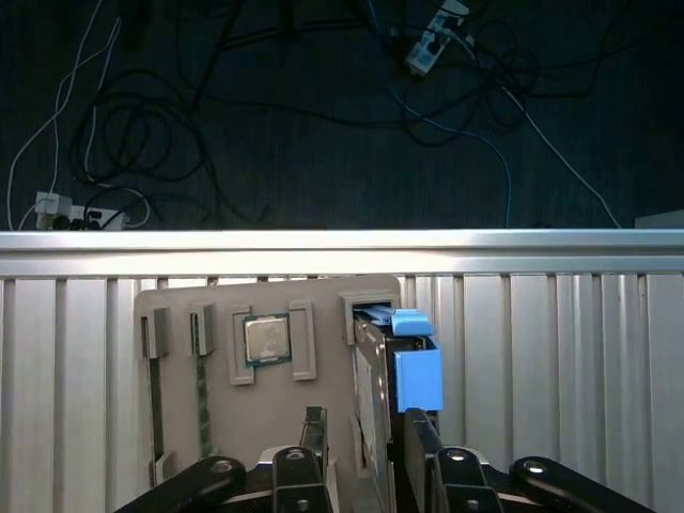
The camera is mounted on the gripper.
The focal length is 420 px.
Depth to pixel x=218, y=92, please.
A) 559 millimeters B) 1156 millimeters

B

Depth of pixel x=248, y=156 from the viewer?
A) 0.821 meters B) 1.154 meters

B

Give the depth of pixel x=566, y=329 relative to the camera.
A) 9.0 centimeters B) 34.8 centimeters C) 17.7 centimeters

B

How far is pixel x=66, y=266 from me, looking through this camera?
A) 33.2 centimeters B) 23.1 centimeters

A

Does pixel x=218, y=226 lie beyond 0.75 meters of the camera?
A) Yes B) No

A

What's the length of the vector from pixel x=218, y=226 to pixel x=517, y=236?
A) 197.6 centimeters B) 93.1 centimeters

B

